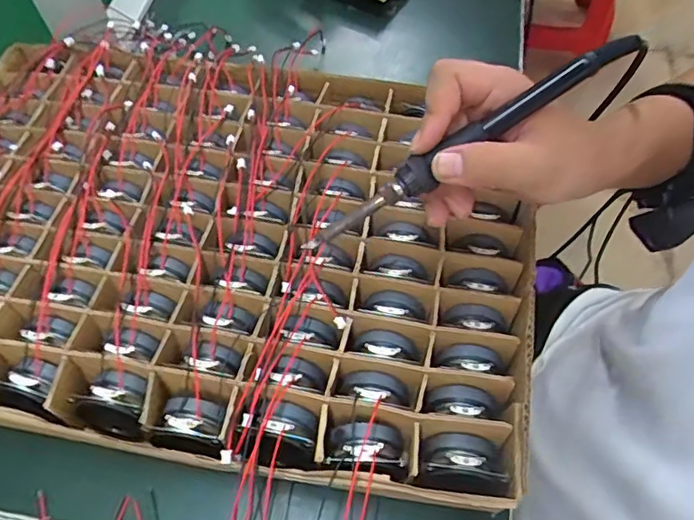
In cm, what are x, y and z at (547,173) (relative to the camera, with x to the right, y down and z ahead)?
(10.6, -4.6, 29.8)

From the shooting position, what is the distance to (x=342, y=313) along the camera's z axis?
1.189 feet

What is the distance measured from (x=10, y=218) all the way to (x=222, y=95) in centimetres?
18.9

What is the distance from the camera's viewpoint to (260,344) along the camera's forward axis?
13.92 inches

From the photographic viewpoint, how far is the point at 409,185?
0.318 meters

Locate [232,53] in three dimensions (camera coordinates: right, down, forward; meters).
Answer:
(-0.103, -0.185, 0.505)

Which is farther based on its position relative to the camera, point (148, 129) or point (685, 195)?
point (148, 129)

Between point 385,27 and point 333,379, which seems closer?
point 333,379

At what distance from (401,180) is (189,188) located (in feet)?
0.609

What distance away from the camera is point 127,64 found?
19.84 inches

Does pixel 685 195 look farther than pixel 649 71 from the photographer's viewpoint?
No

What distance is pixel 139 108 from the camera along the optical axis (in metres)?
0.467

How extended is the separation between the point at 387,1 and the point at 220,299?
400 mm

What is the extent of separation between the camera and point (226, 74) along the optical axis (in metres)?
0.491

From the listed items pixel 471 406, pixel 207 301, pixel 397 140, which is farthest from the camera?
pixel 397 140

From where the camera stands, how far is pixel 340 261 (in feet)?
1.326

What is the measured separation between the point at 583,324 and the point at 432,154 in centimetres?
26.7

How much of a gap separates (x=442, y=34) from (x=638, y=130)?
0.402 metres

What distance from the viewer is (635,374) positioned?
333 millimetres

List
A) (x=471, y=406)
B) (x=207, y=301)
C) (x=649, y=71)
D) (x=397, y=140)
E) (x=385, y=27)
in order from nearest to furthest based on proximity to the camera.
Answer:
(x=471, y=406) < (x=207, y=301) < (x=397, y=140) < (x=385, y=27) < (x=649, y=71)

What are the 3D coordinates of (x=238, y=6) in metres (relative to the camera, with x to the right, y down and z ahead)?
(-0.125, -0.292, 0.647)

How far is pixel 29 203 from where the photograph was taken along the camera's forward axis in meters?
0.421

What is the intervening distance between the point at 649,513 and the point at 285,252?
266 millimetres
